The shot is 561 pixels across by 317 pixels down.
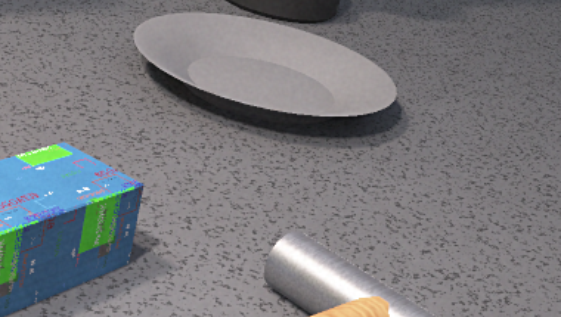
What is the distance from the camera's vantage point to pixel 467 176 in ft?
2.240

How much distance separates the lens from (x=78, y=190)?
47.3 cm

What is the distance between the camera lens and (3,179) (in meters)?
0.468

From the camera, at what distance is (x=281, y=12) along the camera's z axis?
87.1 centimetres

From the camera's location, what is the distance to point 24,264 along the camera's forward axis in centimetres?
44.8

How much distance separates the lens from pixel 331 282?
1.591 ft
